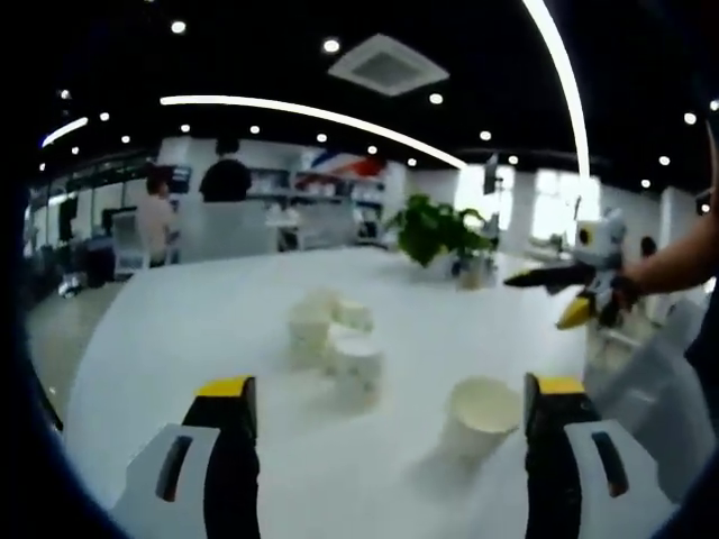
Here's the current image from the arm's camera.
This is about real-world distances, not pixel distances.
Measure the straight-line distance from point x=531, y=387 to point x=528, y=154. Estimated: 209.8 inches.
Find the distance between point x=261, y=265 and the camera. It's 33.6 inches away.
How much more distant from the viewpoint is point x=560, y=375 than point x=407, y=408? Roughly 2.0 inches farther from the camera.
From the camera's point of view, which is nearer: point x=528, y=154 or point x=217, y=365? Point x=217, y=365.
